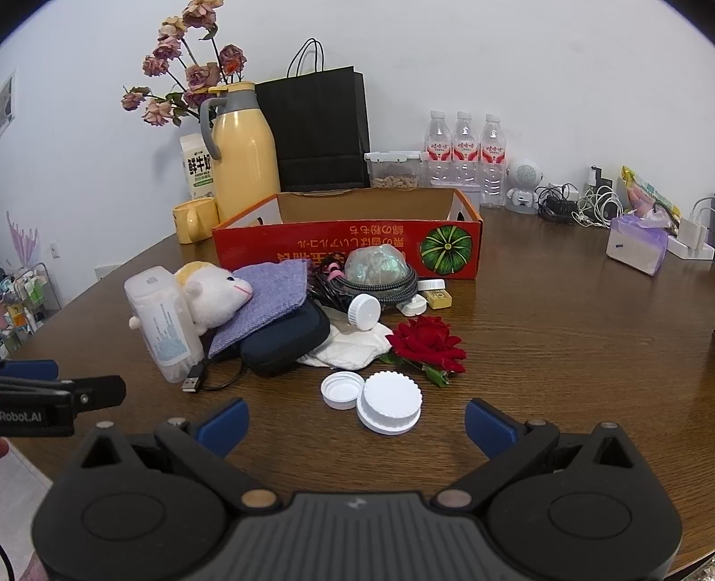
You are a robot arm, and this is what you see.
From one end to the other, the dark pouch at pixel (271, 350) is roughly 74 mm.
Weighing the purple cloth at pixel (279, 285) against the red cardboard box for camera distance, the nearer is the purple cloth.
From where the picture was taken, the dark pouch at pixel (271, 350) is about 238 mm away.
